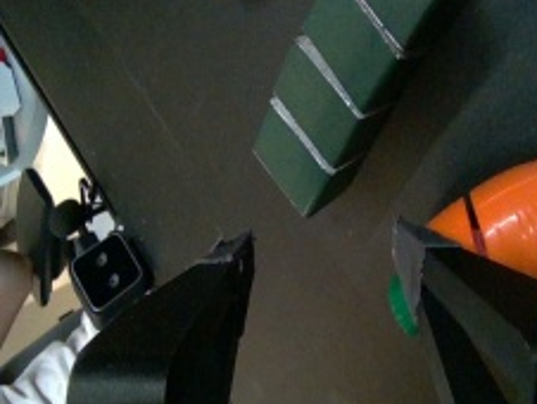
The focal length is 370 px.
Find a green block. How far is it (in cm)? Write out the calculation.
Location: (307, 86)
Edge pixels: (302, 128), (342, 84)
Apparent size = √((342 - 302)² + (128 - 84)²) = 59 px
Physical size ≈ 2.2 cm
Distance = focal length × physical size / apparent size = 370 × 2.2 / 59 = 13.8 cm
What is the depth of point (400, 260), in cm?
13.8
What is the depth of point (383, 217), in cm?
18.1
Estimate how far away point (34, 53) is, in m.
0.396
